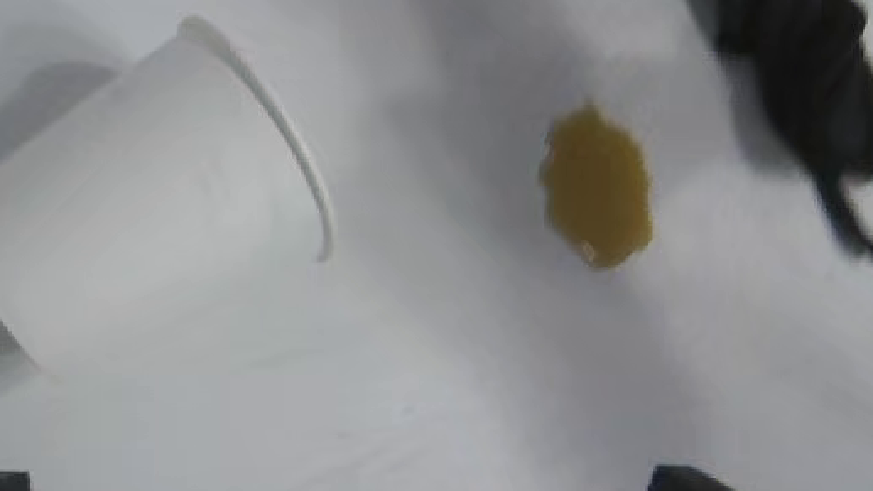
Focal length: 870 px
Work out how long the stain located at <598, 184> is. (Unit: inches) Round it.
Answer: 2 inches.
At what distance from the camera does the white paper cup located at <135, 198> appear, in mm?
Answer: 181 millimeters.
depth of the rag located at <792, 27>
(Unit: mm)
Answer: 293 millimeters.
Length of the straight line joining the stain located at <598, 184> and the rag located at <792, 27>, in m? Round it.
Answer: 0.08 meters.
